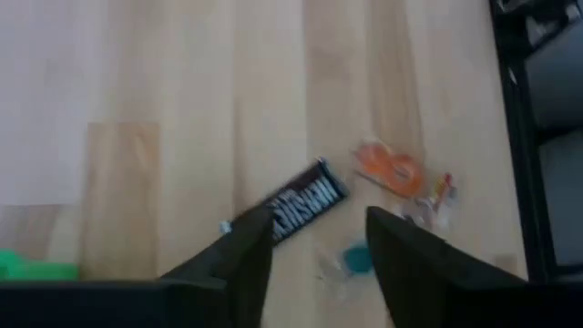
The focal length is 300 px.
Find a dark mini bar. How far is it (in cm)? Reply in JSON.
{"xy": [308, 200], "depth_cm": 17.3}
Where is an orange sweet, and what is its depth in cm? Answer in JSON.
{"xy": [390, 169], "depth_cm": 18.9}
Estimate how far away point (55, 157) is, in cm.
17.0
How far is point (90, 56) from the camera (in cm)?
18.1
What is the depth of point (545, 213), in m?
0.20
